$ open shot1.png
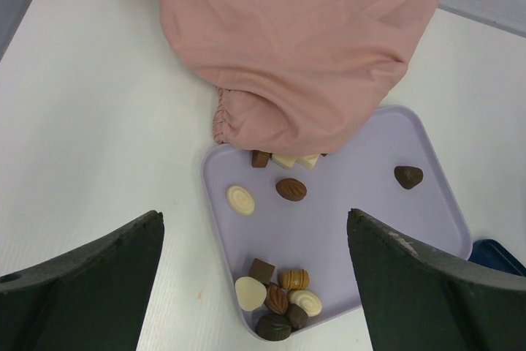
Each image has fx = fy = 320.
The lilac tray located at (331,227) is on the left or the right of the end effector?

right

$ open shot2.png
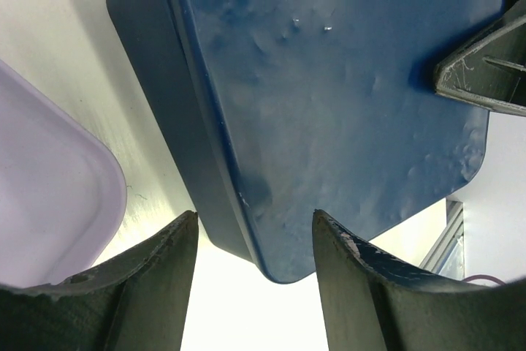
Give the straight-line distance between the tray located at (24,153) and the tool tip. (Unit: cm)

10.7

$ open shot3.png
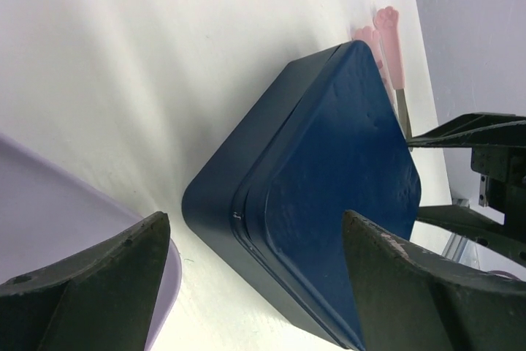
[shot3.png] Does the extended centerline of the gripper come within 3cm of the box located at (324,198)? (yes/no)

no

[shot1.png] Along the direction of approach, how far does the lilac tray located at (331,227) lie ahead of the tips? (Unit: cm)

11.1

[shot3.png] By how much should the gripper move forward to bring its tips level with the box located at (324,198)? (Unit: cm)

3.5

